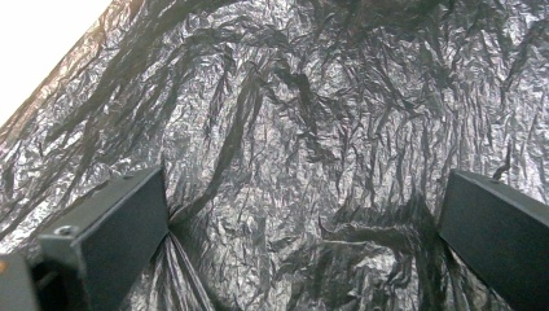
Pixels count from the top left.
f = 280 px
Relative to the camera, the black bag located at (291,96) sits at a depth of 132 millimetres.
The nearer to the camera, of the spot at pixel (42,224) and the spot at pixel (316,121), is the spot at pixel (42,224).
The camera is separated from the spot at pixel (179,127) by 124 millimetres.
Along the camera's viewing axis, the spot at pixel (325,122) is 126 millimetres out.
